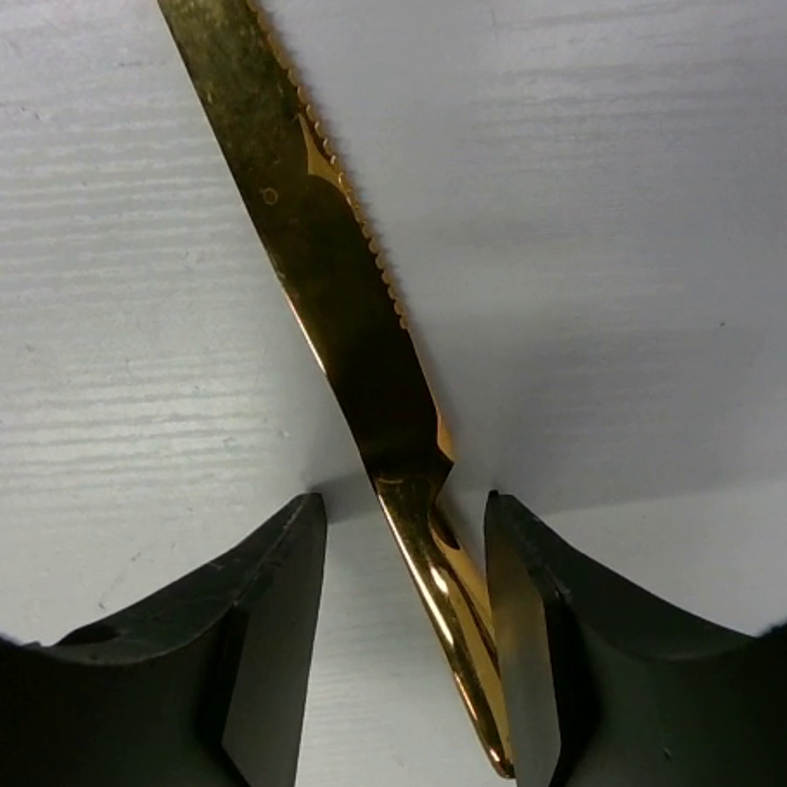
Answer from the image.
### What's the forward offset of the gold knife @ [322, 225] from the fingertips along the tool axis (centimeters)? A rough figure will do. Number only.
2

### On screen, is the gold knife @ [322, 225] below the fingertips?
no

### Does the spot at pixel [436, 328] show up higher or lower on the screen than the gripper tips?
higher

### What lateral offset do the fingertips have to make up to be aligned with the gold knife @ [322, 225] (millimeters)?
left 14

